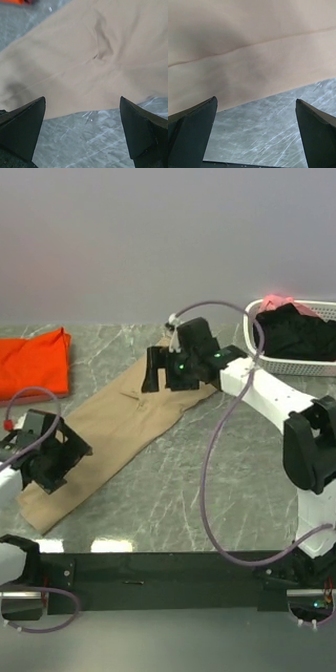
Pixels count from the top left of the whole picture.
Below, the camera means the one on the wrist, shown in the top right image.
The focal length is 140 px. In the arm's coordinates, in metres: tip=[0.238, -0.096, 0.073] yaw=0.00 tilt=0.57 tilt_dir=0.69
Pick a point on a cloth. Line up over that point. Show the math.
Cloth: at (255, 52)
Where the gripper would land: (237, 76)
Offset right in the picture ≈ 0.027 m
Offset up in the picture ≈ 0.032 m
Picture right, in the arm's axes = (cos(yaw), sin(yaw)) = (cos(0.00), sin(0.00)) = (1.000, 0.000)
Picture up, in the arm's axes = (-sin(yaw), cos(yaw)) = (0.000, 1.000)
Move = offset right × picture right + offset up × picture up = 0.027 × (1.000, 0.000) + 0.032 × (0.000, 1.000) = (0.027, 0.032) m
New position = tip + move = (0.238, -0.096) + (0.027, 0.032) = (0.265, -0.064) m
Length of the move = √(0.027² + 0.032²) = 0.042 m
Lined up already (within 0.02 m)? 0.042 ≥ 0.02, so no
